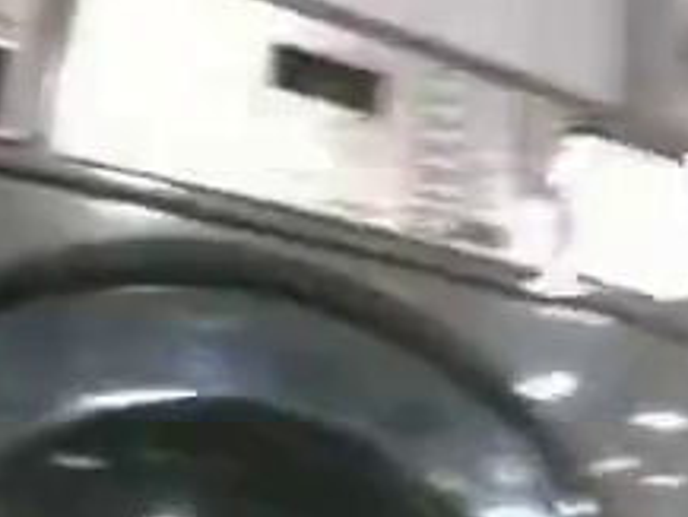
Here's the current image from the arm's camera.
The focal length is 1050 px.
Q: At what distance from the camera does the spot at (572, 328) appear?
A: The camera is 607mm from the spot at (572, 328).
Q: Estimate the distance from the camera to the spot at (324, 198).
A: It's about 533mm away.
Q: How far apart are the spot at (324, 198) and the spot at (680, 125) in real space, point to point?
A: Best guess: 1476mm.
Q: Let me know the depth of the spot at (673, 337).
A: 652mm, roughly.
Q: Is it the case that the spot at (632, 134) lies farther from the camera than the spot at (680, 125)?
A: No.
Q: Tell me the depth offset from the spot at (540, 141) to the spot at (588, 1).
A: 1301mm more distance.
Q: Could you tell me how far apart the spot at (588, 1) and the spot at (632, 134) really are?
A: About 1338mm, straight-line.
